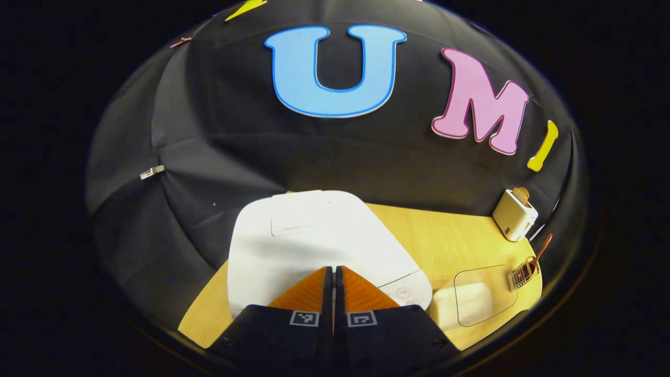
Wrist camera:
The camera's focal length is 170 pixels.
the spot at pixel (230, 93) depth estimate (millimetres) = 328
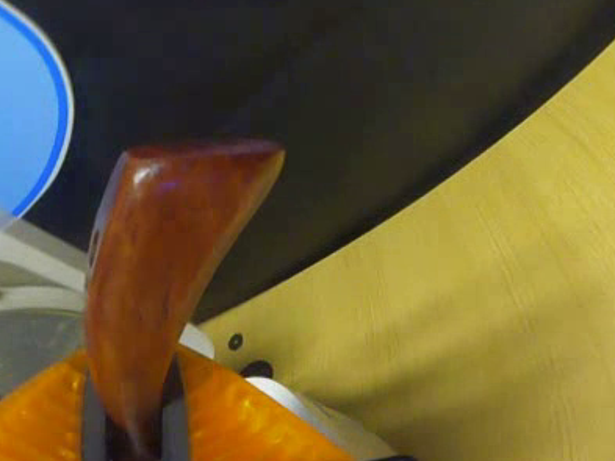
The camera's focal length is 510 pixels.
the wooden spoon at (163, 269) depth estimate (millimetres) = 87
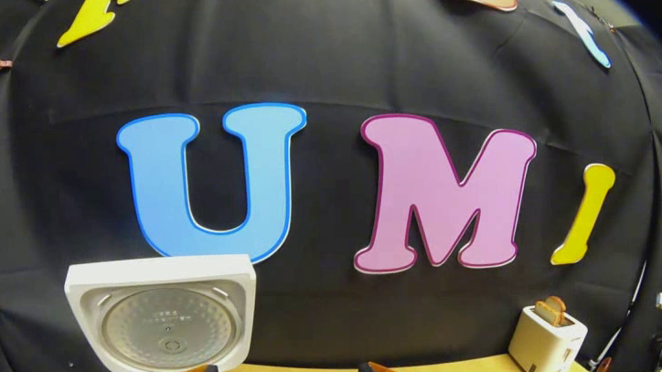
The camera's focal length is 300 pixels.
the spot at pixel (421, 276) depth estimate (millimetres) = 512
